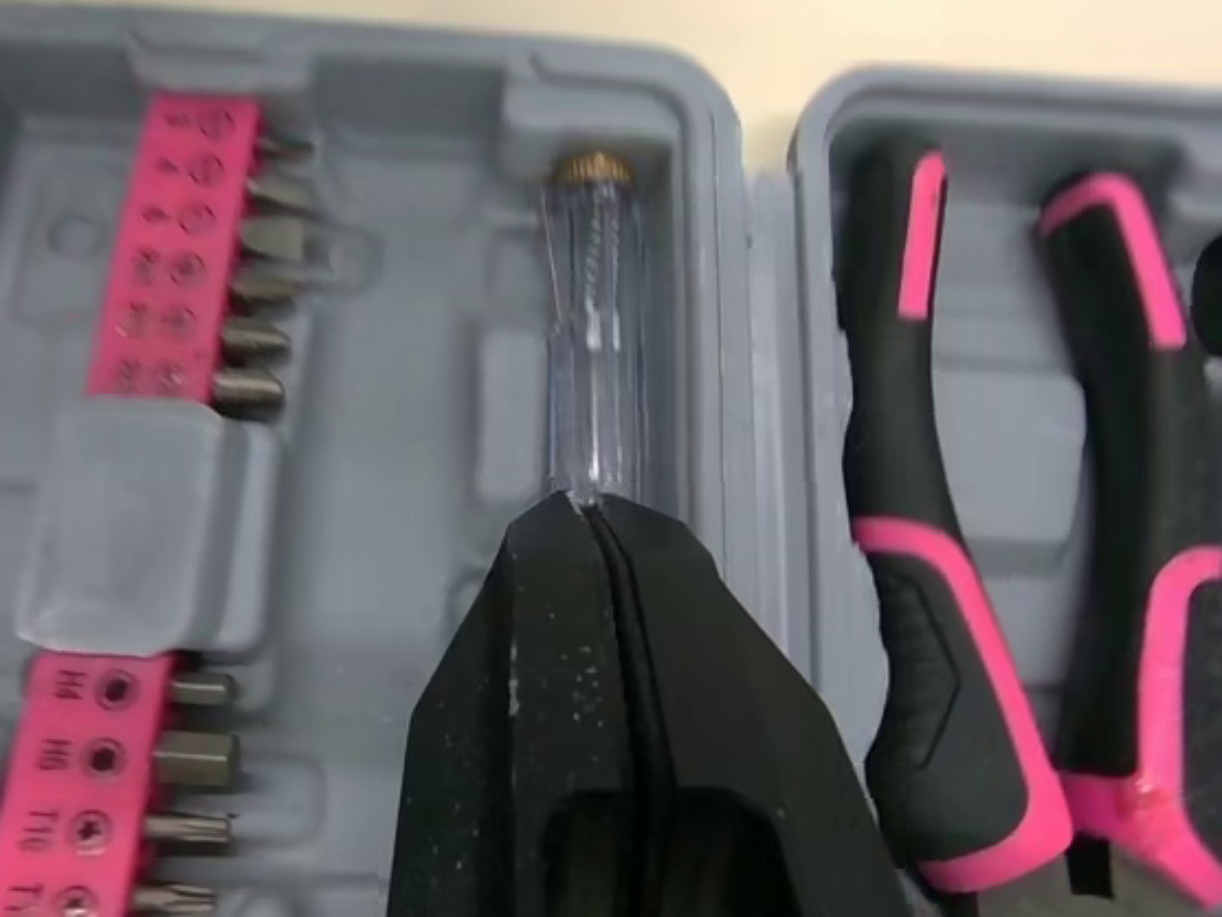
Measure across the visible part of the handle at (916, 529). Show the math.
True size ≈ 9.7 cm
Edge pixels: (850, 178), (984, 887)
Size in pixels = sqrt((984 - 850)^2 + (887 - 178)^2) = 722 px
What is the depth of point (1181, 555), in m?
0.110
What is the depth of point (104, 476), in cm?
10.8
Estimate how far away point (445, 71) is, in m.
0.124
